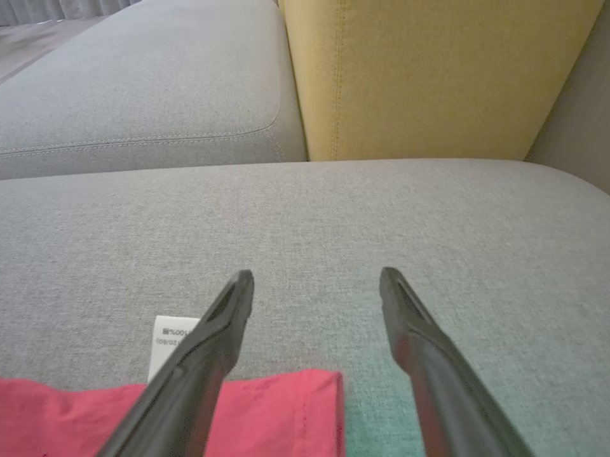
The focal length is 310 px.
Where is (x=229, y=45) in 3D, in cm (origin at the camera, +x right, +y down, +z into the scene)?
(-15.1, -36.5, 65.3)

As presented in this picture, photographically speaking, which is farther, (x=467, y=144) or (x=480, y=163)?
(x=467, y=144)

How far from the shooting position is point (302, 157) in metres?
0.50

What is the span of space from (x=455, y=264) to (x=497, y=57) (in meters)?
0.27

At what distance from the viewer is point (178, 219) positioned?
0.763ft

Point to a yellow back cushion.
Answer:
[431, 77]

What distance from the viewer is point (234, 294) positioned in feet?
0.31

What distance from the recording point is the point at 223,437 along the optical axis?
119mm

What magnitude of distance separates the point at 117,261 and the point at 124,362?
74 mm

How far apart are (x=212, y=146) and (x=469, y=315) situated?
0.38 m

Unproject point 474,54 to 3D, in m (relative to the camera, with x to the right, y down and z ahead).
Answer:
(0.177, -0.183, 0.334)

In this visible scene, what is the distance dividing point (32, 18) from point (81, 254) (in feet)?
13.47

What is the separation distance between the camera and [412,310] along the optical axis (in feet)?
0.28

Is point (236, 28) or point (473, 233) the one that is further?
point (236, 28)

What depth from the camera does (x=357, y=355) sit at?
0.15 meters

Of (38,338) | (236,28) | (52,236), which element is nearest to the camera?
(38,338)

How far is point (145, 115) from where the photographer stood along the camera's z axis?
44.6 centimetres

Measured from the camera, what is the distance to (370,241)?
0.21m
